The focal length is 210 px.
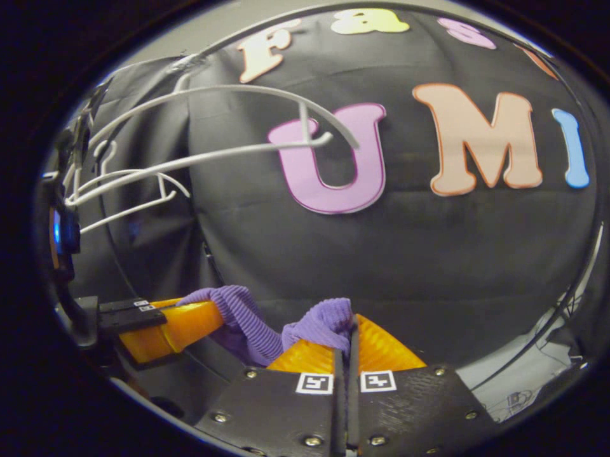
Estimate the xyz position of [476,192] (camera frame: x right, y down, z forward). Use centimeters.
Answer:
(36.2, -9.4, 31.7)

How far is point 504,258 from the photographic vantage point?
318 millimetres

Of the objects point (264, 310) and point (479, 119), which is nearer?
point (479, 119)

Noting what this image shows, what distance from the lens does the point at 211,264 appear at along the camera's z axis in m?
0.68

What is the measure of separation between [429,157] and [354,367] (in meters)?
0.43

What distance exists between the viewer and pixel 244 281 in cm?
67.1

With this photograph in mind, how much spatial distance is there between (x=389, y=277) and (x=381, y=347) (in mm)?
419

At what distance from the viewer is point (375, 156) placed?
392 millimetres

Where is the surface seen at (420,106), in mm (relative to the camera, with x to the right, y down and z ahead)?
(225, -297, 303)

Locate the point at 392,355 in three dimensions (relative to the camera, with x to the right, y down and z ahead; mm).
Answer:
(40, 73, 76)

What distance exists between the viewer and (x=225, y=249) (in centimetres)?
65.0

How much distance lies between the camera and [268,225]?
1.863 feet

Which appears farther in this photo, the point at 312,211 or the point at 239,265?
the point at 239,265

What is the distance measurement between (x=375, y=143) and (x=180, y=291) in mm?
800

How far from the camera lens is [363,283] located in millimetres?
498

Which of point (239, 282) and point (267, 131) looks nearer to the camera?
point (267, 131)

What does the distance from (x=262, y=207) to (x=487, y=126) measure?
0.61 m

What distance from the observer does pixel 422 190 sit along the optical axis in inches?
14.70

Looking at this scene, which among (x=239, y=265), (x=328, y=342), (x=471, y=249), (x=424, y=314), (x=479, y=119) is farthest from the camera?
(x=239, y=265)

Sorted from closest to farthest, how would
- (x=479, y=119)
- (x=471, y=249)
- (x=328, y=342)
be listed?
(x=328, y=342) → (x=479, y=119) → (x=471, y=249)

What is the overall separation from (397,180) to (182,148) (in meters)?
0.67

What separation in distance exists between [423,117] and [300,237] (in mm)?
448

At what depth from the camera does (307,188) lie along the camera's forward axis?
1.620 ft
